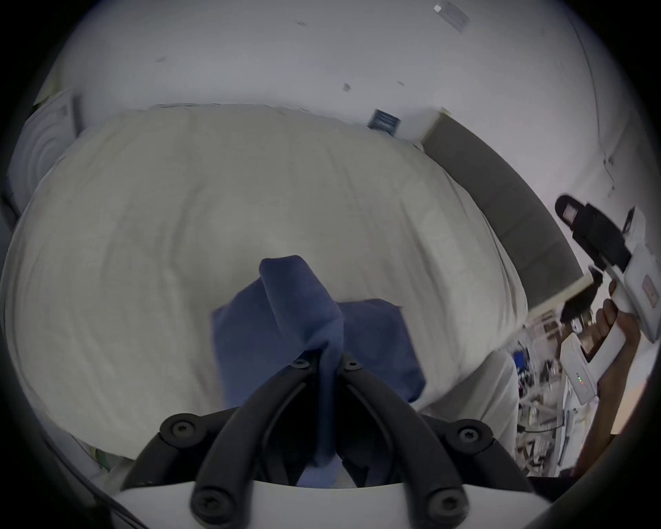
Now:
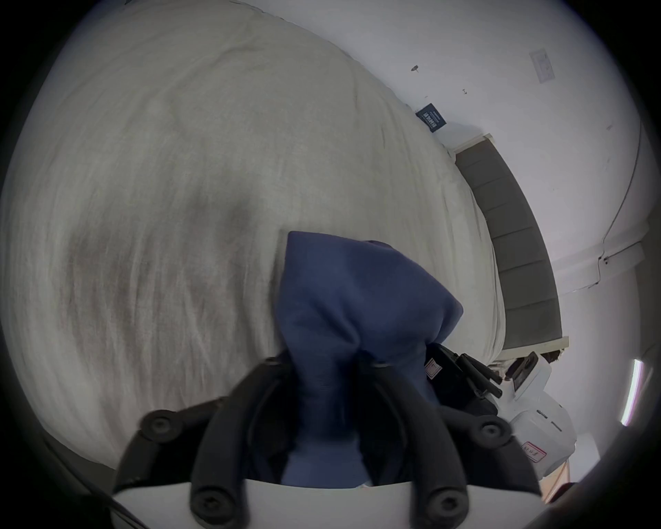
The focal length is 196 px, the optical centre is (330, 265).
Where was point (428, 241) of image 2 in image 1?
[385, 264]
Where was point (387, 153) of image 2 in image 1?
[327, 210]
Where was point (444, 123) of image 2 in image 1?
[398, 120]
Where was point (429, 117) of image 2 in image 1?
[382, 122]
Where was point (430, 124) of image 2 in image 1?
[386, 128]
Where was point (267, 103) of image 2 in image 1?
[226, 235]
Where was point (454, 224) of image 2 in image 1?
[423, 225]
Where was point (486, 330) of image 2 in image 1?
[496, 303]
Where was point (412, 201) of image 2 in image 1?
[360, 238]
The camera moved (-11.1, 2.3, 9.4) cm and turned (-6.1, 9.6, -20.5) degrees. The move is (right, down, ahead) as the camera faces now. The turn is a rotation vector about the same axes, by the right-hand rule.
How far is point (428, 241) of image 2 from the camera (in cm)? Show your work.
In image 1: (385, 264)
Lens distortion: too large to triangulate
Depth ≈ 28.4 cm
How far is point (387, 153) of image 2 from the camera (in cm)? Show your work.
In image 1: (327, 210)
Lens distortion: too large to triangulate
Depth ≈ 27.0 cm
